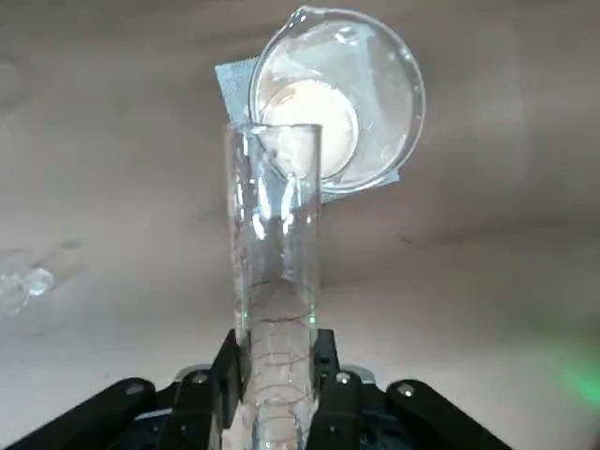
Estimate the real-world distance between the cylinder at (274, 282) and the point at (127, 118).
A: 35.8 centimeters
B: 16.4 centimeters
A
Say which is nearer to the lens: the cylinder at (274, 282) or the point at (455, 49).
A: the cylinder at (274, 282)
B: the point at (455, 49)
A
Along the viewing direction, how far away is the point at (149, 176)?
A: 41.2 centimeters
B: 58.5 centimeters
A
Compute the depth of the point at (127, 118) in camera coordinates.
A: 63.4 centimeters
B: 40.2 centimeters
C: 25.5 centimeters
B
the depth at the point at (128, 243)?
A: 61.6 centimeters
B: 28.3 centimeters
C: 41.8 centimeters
C
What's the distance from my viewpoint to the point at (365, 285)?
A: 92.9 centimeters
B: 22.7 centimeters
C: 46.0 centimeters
C
